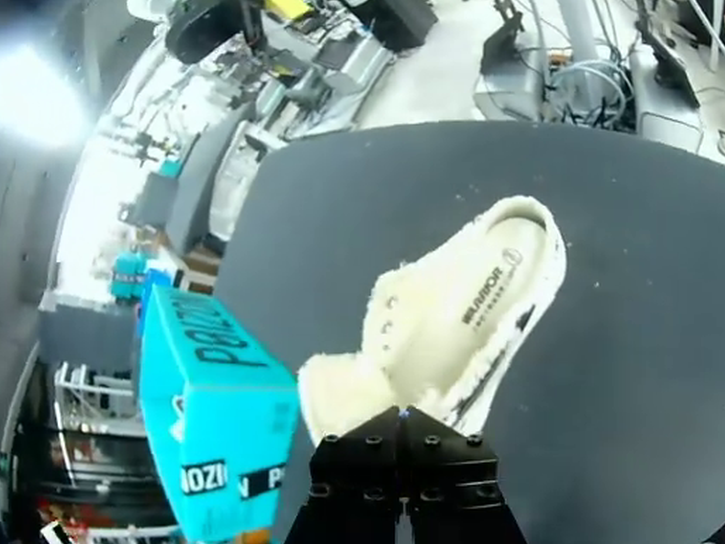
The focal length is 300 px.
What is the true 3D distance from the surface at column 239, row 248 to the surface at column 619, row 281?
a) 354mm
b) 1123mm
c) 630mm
c
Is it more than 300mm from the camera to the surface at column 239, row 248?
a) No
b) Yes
b
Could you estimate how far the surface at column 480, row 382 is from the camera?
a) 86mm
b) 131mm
b
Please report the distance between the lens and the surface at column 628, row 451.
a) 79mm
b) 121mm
b
